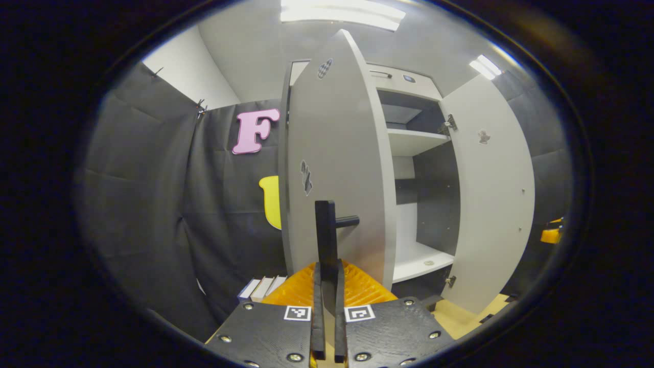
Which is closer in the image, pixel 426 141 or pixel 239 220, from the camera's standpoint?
pixel 426 141

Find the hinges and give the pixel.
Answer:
(448,122)

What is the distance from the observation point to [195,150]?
2.273 ft

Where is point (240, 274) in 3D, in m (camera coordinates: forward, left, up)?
(0.660, 0.451, -0.529)

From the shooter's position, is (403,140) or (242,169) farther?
(242,169)

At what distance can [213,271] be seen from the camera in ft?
2.051

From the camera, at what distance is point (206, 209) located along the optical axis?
2.175 ft

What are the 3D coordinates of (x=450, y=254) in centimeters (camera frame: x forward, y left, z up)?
(29.9, -32.8, -20.5)

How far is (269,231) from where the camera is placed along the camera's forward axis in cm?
71.4

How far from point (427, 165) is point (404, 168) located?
85 millimetres

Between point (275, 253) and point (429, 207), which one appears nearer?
point (429, 207)

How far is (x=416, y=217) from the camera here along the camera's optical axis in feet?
1.594

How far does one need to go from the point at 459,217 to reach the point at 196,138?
1232mm

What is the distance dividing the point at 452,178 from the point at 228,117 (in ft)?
3.534

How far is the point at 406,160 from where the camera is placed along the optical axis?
49.6cm

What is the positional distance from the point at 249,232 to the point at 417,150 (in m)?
0.790

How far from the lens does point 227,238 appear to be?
666mm

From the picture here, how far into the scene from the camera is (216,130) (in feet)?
2.411
